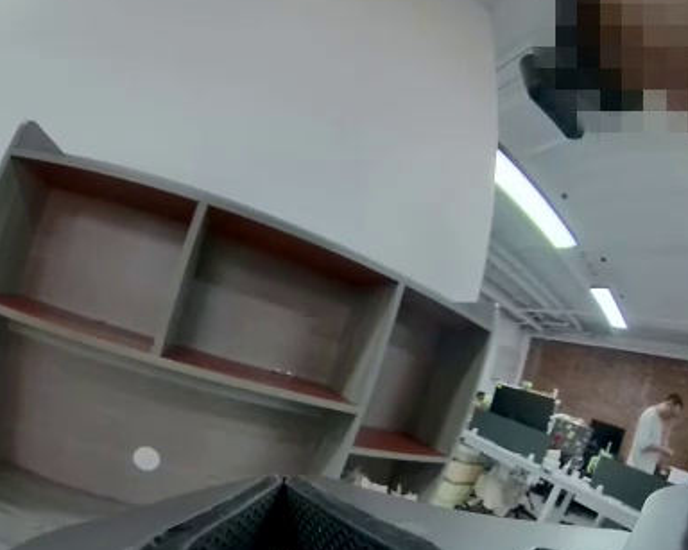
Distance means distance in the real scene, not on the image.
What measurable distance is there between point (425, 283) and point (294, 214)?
333 mm

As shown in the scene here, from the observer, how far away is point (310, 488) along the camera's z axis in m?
0.082

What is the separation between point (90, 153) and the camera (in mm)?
356

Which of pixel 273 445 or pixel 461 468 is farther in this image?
pixel 461 468

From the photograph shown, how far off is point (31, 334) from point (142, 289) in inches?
8.59

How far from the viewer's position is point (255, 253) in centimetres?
46.2

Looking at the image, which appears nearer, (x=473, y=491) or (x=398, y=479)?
(x=398, y=479)

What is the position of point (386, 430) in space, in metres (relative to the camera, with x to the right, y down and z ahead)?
(0.106, 0.334, 0.540)

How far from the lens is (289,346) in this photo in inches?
18.60

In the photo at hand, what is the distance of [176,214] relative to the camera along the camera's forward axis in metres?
0.372

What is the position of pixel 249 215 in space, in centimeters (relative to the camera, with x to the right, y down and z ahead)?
(-12.0, -8.1, 34.8)

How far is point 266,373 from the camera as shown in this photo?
41.1cm

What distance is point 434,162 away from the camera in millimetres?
703

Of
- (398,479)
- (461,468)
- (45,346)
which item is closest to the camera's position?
(45,346)

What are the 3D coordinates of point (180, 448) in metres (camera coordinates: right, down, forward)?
(-0.283, 0.302, 0.353)

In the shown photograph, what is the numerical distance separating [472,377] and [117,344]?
0.619 m

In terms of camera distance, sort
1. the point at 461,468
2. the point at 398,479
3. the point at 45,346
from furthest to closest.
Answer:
the point at 461,468, the point at 398,479, the point at 45,346

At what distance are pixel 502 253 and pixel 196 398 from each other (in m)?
3.569

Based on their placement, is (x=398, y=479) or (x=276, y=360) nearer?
(x=276, y=360)

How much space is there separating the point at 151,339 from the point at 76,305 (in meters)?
0.154

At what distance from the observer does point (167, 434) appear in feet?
1.139

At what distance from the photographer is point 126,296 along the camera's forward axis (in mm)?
352

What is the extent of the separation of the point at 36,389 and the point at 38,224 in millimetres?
293
